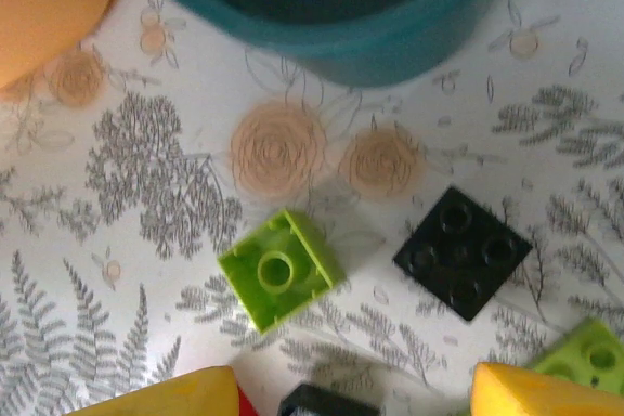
Because of the black brick at pixel (462, 249), which side of the frame is the safe lane, right or left?
A) left B) right

A

If a robot asked for the rightmost of the lime brick at pixel (282, 269) and the black brick at pixel (462, 249) picked the lime brick at pixel (282, 269), did it make a mistake?
A) yes B) no

A

